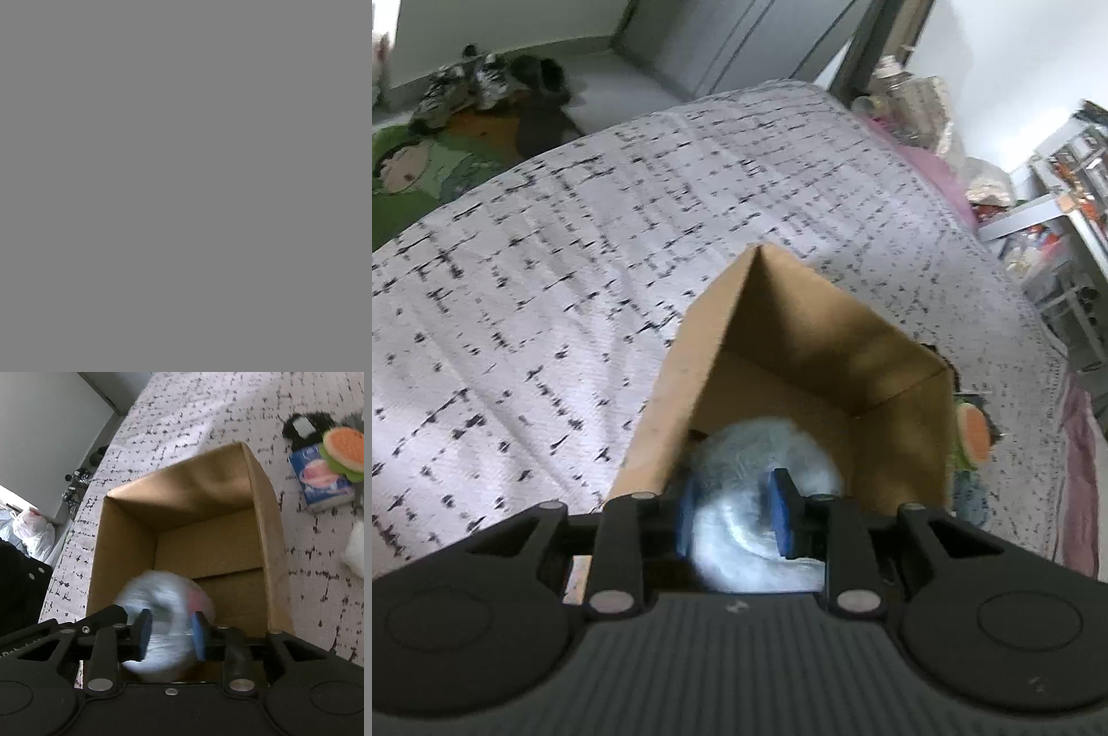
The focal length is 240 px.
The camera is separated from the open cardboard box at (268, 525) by 14.8 centimeters.
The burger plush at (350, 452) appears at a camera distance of 16.2 centimeters.
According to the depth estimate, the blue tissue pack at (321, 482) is 19.2 centimeters from the camera.
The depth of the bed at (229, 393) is 34.2 centimeters.
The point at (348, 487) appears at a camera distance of 17.7 centimeters.
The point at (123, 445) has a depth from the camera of 41.4 centimeters.
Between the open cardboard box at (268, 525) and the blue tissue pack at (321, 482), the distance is 10.0 centimeters.
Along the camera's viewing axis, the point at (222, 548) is 24.4 centimeters out.
